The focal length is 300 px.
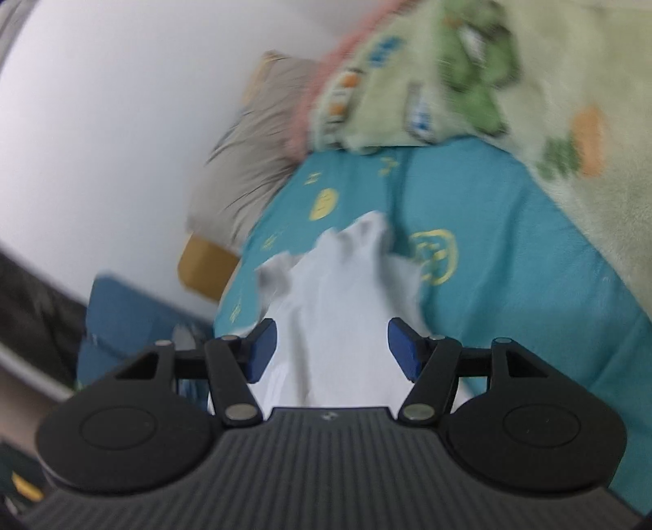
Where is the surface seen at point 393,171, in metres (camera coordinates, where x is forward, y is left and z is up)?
(0.431, -0.092, 0.116)

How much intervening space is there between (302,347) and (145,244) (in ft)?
3.410

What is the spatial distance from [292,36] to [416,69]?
2.895 feet

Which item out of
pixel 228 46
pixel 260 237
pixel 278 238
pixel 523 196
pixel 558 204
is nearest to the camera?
pixel 558 204

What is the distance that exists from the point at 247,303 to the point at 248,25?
1012 millimetres

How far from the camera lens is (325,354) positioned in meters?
0.322

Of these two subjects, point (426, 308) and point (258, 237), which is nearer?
point (426, 308)

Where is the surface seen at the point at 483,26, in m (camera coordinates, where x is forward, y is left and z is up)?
(0.189, -0.136, 0.200)

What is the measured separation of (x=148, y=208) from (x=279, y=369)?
98.1 cm

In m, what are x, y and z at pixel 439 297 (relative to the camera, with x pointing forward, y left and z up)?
(0.273, -0.104, -0.044)

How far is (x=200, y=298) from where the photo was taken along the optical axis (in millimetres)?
1236

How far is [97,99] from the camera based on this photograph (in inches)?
32.10

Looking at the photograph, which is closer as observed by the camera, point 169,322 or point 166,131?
point 166,131

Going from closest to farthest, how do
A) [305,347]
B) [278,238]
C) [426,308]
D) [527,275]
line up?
[527,275] < [426,308] < [305,347] < [278,238]

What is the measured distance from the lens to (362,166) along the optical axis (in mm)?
531

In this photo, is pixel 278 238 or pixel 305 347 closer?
pixel 305 347

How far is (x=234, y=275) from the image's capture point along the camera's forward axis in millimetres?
862

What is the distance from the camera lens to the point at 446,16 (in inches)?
9.34

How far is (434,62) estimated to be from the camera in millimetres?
278

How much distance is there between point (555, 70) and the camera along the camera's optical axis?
0.429 ft

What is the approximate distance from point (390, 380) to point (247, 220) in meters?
0.730

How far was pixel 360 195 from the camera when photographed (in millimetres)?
486

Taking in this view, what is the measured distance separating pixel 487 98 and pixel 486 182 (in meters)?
0.087
